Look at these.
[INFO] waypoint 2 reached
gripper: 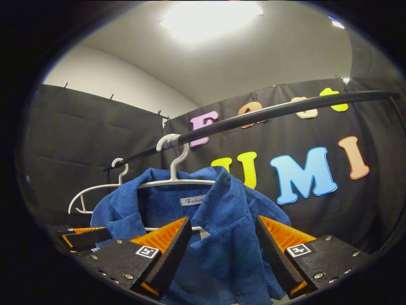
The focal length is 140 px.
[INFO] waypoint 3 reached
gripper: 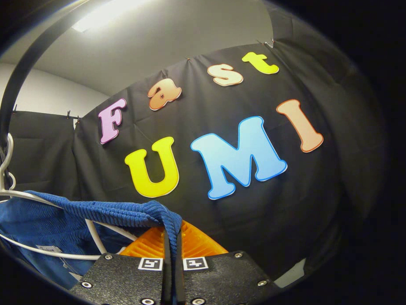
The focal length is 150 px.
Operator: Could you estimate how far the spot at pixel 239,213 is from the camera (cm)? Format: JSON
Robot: {"estimate_cm": 48.9}
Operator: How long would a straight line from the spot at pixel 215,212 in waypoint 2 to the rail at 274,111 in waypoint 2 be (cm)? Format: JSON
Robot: {"estimate_cm": 18.0}
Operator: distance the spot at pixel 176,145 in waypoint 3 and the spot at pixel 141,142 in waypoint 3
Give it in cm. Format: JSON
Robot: {"estimate_cm": 20.7}
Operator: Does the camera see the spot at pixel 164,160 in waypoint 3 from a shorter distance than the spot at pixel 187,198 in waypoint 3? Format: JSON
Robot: {"estimate": false}
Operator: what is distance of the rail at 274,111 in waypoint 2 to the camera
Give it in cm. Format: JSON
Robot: {"estimate_cm": 14.2}
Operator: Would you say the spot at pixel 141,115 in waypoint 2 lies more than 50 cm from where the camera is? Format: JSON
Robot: {"estimate": true}
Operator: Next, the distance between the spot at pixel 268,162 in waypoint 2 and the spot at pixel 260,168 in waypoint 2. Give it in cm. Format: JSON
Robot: {"estimate_cm": 5.3}
